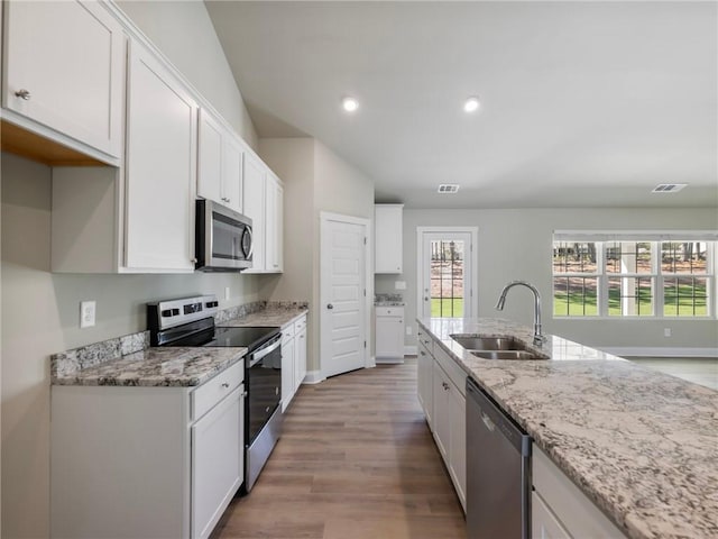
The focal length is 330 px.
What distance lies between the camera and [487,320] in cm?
308

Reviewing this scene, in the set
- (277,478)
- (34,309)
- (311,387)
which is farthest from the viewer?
(311,387)

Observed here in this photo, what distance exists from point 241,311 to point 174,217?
1.84m

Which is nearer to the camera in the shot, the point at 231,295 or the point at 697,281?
the point at 231,295

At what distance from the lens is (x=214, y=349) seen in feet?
6.05

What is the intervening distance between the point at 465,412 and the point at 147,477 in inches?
56.8

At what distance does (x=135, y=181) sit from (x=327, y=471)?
6.72ft

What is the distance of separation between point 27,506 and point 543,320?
244 inches

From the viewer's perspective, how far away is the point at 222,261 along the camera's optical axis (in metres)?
2.13

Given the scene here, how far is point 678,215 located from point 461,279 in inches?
148

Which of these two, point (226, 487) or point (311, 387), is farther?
point (311, 387)

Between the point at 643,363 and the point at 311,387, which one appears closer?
the point at 311,387

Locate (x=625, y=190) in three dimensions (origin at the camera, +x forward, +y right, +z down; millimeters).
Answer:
(5016, 4075, -1210)

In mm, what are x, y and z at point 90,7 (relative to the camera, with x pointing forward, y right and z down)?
(1174, -962, -938)

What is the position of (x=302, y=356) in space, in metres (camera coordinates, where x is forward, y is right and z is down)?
(3.62, -0.62, 0.96)

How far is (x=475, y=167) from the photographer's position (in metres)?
4.43

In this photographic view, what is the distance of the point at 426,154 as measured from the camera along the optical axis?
13.7 ft

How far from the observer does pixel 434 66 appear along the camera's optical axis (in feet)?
9.75

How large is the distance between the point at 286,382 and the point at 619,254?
5.92m

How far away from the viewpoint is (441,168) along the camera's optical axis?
14.6ft

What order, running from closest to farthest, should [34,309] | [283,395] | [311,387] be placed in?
[34,309], [283,395], [311,387]

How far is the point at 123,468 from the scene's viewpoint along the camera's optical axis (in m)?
1.34

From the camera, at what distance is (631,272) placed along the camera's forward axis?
5.61 metres
